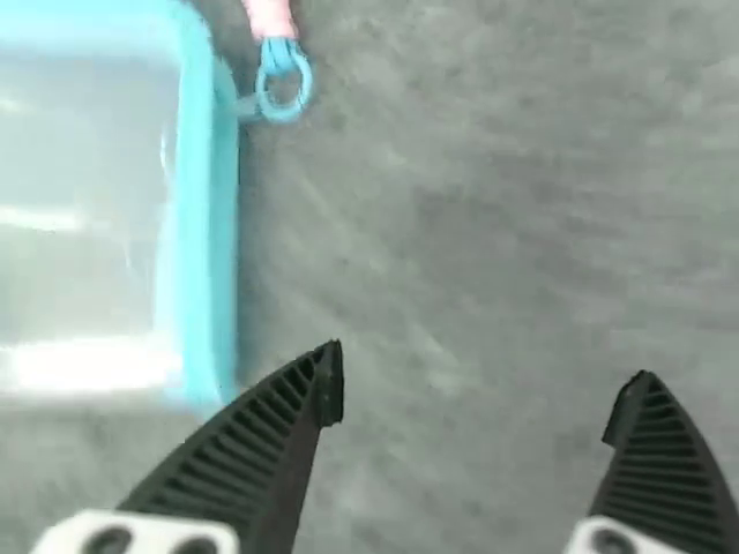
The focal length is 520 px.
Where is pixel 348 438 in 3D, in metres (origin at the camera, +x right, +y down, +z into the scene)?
(-0.011, 0.058, 0.187)

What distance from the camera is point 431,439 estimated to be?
0.189 m

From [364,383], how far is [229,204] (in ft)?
0.261

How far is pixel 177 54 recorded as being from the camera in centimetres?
18.5

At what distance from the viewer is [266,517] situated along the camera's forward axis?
7.9cm

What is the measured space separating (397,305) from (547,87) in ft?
0.329

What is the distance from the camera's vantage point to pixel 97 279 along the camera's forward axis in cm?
18.4

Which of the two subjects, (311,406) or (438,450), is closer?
(311,406)

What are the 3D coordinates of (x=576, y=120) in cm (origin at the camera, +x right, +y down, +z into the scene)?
(7.4, -5.9, 19.7)

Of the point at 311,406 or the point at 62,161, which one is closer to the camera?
the point at 311,406

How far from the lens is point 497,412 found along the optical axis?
19.1cm

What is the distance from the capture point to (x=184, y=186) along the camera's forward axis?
0.169 m

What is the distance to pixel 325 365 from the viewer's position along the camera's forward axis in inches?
4.69

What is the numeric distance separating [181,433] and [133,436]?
17 millimetres

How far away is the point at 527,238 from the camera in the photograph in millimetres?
195

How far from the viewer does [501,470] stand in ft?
0.624

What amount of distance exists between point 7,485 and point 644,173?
257mm

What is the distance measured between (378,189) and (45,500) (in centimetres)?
16.0

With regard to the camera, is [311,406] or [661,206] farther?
[661,206]

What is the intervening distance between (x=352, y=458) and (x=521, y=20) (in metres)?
0.176

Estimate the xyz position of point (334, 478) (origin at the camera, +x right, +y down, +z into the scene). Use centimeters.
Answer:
(-1.6, 7.2, 18.6)
